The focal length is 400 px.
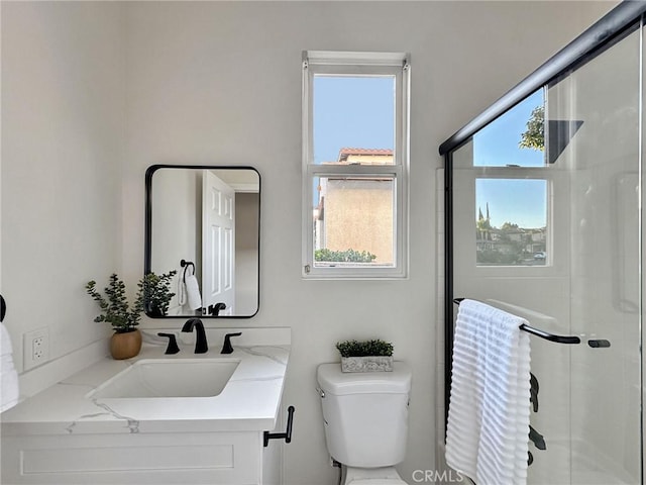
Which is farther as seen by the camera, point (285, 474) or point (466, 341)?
point (285, 474)

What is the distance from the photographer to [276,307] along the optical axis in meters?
1.78

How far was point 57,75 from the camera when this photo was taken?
131 cm

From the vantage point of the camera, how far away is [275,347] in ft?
5.69

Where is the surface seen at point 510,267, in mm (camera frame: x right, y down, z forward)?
(640, 85, 1373)

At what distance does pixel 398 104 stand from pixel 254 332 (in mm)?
1229

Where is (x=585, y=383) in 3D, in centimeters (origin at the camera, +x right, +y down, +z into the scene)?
(80, 43, 122)

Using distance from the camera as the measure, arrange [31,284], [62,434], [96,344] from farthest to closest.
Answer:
[96,344] → [31,284] → [62,434]

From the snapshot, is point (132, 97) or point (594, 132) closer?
point (594, 132)

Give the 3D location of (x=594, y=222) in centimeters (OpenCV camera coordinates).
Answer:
(78, -6, 115)

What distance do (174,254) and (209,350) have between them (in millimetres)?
439

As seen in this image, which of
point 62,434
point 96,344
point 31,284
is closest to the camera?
point 62,434

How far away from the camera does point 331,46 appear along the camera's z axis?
5.90ft

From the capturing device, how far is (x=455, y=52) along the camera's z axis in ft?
5.97

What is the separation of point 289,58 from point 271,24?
165 mm

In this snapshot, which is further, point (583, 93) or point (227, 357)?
point (227, 357)

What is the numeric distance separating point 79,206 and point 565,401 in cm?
178

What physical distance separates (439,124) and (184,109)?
3.73 ft

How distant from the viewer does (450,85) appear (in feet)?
5.97

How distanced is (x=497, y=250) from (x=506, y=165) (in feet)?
0.98

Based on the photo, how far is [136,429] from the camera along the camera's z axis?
1.00m

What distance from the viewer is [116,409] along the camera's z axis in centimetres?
106

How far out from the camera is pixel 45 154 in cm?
126
